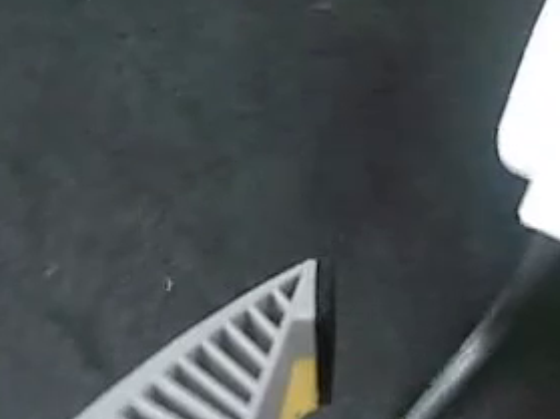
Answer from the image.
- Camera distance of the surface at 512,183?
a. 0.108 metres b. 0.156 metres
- b.
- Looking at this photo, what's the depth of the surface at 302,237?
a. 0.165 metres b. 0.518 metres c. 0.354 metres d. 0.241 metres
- a.
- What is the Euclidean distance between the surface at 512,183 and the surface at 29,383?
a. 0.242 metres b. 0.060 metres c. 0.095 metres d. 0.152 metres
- c.
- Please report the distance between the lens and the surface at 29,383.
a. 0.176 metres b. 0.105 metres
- a.
